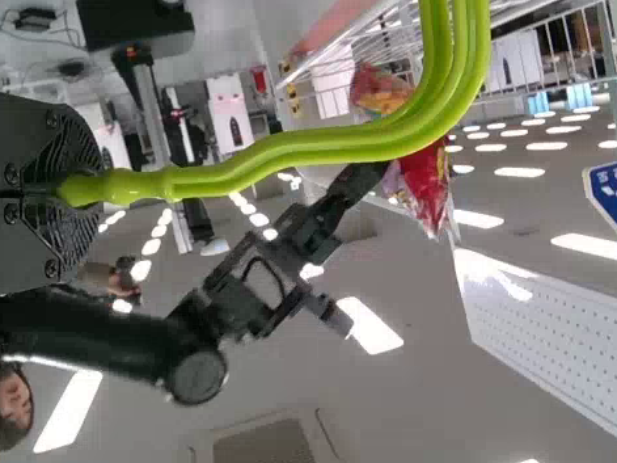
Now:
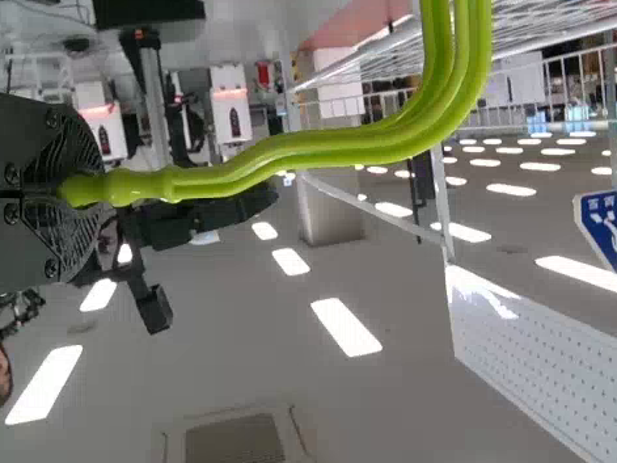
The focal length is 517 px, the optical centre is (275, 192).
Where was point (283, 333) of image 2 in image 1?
[303, 337]
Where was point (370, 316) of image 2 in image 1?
[388, 312]
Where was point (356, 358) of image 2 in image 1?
[378, 355]
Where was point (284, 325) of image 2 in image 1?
[303, 329]
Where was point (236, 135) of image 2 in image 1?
[238, 144]
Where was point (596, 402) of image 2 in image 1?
out of view
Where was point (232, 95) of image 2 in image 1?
[230, 104]
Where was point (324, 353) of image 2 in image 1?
[345, 353]
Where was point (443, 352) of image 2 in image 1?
[465, 341]
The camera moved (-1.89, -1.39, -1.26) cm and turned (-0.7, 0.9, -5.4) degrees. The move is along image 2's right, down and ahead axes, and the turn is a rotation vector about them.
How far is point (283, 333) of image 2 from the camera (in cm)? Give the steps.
In image 1: (303, 337)
Lens distortion: small
Without the rotation = (303, 337) rotated by (0.7, -0.9, 5.4) degrees = (281, 332)
Disparity in x = 281 - 283 = -2 px, too small to triangulate
Depth ≈ 427.3 cm
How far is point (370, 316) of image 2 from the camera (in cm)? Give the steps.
In image 1: (388, 312)
Lens distortion: small
Without the rotation = (388, 312) rotated by (0.7, -0.9, 5.4) degrees = (368, 315)
Disparity in x = 368 - 370 = -2 px, too small to triangulate
Depth ≈ 439.9 cm
